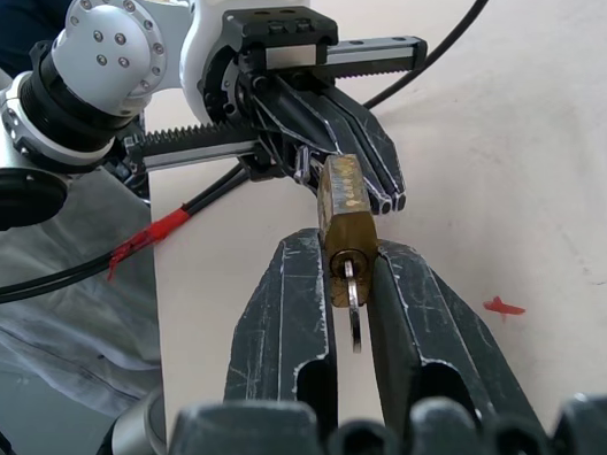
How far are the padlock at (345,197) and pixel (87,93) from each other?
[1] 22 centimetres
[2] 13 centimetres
1

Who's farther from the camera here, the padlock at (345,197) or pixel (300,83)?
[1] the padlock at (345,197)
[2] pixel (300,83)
2

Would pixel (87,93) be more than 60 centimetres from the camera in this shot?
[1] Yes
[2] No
2

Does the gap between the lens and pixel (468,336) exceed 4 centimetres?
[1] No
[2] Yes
2

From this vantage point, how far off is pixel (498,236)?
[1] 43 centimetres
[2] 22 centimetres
2

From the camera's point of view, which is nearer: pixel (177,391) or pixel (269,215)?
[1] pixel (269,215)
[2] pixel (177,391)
2

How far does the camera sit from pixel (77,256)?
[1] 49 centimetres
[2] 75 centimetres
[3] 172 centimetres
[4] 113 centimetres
2

